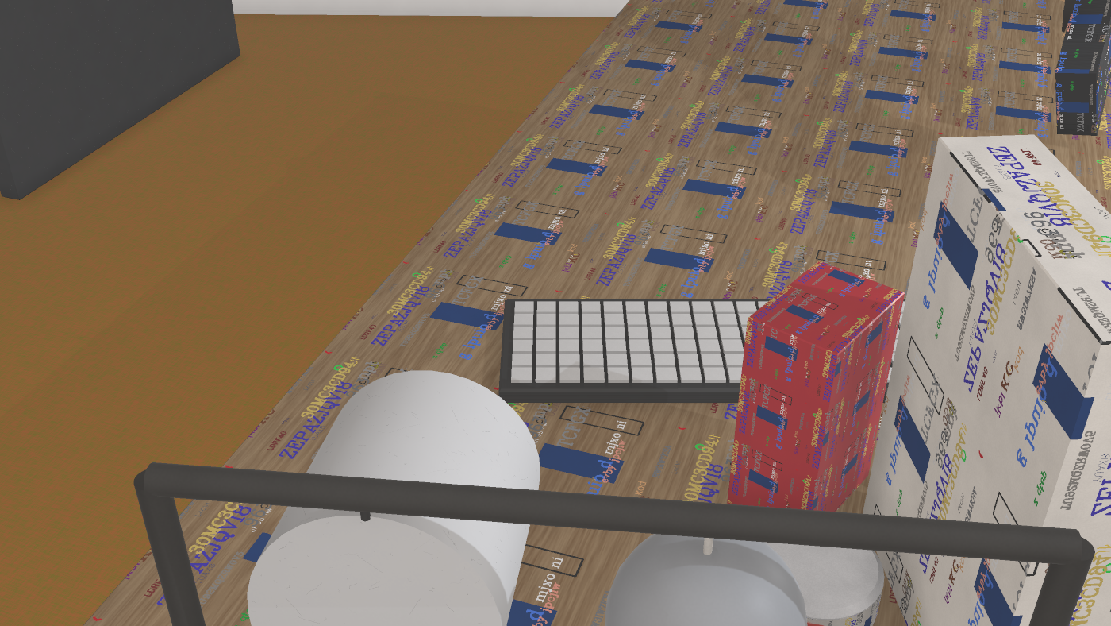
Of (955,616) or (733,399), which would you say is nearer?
(955,616)

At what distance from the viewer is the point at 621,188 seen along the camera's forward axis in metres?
1.204

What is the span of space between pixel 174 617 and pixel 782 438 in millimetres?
446

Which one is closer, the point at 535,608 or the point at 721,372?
the point at 535,608

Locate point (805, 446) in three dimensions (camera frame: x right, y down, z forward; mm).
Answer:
(160, 85, 740)

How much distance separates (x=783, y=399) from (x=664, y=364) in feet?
0.641

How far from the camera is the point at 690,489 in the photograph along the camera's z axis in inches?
32.48

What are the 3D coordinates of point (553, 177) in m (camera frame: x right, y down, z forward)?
(-0.002, -0.143, 1.224)

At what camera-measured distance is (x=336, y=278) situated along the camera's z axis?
226.9 centimetres

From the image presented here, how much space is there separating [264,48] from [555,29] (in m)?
0.839

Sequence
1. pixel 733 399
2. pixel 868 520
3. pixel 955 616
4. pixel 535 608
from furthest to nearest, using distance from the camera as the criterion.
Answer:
pixel 733 399, pixel 535 608, pixel 955 616, pixel 868 520

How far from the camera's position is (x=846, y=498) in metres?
0.814

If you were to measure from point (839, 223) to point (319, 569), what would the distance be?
0.855 m

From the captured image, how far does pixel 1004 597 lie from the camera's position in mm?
581

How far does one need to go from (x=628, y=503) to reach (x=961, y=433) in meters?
0.333

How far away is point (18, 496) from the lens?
1757mm

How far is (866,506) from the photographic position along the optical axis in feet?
2.596

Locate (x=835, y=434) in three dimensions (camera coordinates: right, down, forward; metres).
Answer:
(0.179, 0.078, 0.742)

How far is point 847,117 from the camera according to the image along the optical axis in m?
1.351

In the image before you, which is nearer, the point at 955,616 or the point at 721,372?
the point at 955,616

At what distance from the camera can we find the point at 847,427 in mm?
758

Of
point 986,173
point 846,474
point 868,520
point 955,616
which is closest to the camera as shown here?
point 868,520

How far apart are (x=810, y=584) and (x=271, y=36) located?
117.84 inches
